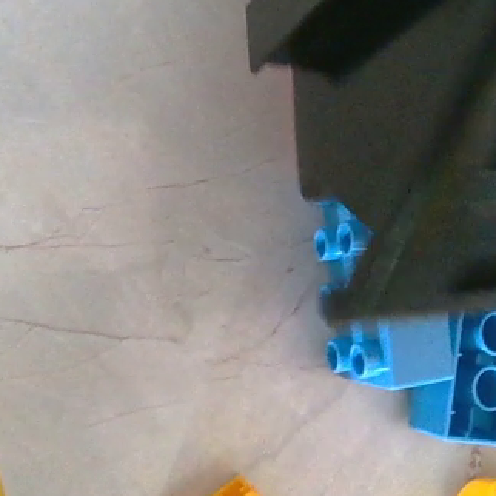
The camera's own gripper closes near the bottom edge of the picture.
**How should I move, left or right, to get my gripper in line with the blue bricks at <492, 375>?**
Pretty sure it's right.

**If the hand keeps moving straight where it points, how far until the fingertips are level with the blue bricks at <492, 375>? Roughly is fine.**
Still 3 in.

